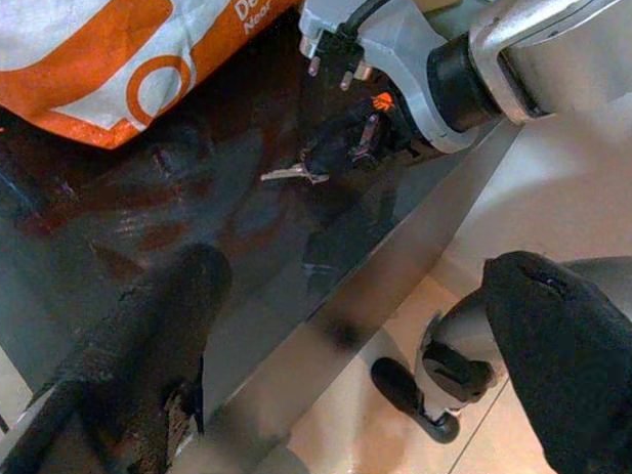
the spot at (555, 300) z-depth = 3.0 in
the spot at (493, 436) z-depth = 28.3 in
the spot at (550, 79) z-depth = 6.9 in
